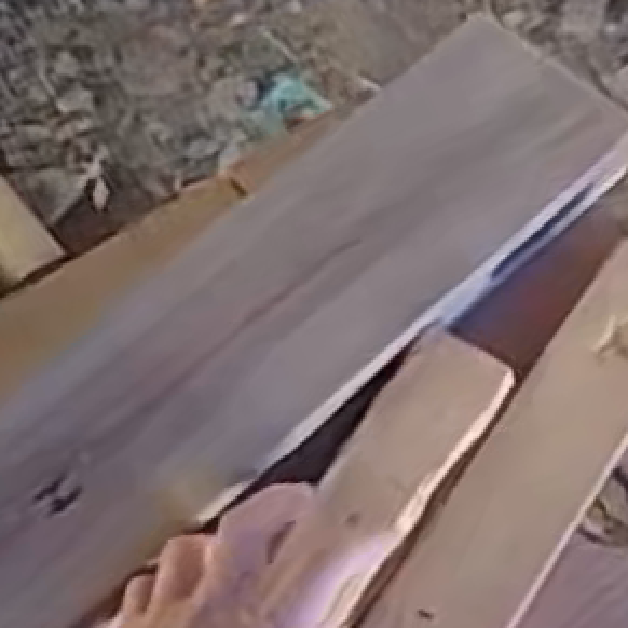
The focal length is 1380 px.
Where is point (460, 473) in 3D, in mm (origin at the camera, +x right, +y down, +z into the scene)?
(60, 65, 555)

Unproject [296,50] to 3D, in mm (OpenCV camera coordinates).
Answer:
(-21, -317, 1709)

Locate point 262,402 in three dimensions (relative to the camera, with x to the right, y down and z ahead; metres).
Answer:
(-0.021, 0.036, 0.559)

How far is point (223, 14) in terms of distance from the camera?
174.7 cm

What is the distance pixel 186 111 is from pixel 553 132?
110.4 cm

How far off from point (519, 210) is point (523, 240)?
13mm

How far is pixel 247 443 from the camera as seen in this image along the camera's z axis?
55.0 centimetres

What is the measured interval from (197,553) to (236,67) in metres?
1.25

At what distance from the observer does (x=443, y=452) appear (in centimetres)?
55.9

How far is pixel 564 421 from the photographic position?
0.58 meters

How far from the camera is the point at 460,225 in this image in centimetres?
61.4

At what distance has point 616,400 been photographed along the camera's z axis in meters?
0.59

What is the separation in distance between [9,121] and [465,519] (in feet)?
4.05

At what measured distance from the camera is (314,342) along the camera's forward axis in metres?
0.58

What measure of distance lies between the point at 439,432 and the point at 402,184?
122 millimetres

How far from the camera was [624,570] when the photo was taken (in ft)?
1.83

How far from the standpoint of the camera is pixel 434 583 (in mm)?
534

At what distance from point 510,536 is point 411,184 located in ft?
0.55
